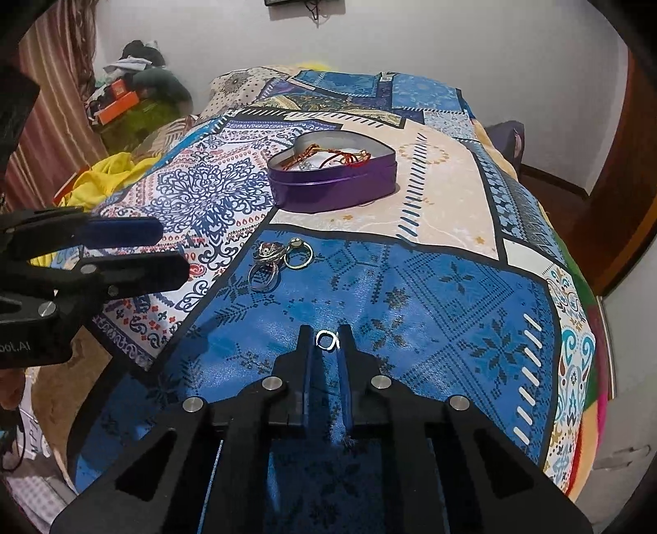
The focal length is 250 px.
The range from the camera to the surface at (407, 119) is 0.303 metres.
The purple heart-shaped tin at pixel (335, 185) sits 0.169 metres from the camera.
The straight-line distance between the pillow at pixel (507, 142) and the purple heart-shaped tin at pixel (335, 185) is 1.342 metres.
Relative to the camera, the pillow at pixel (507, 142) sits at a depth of 0.903 metres.
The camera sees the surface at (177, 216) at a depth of 0.194 metres.
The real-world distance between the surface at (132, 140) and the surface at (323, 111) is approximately 1.573 metres.
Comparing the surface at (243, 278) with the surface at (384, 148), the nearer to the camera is the surface at (243, 278).
